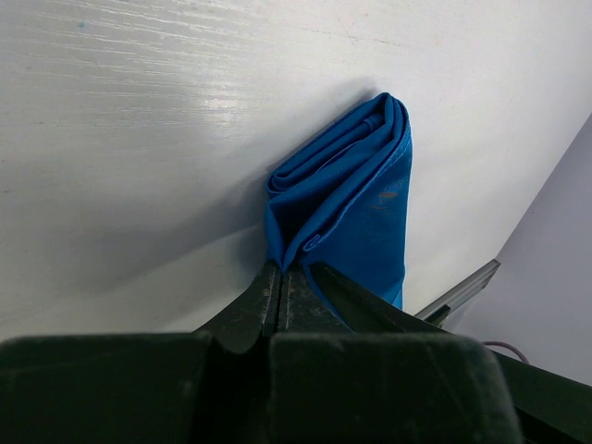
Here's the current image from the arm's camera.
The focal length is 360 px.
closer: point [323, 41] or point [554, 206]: Point [323, 41]
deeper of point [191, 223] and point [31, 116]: Point [191, 223]
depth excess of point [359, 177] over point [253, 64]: 29mm
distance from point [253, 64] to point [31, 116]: 65mm
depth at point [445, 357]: 32mm
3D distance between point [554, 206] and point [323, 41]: 646mm
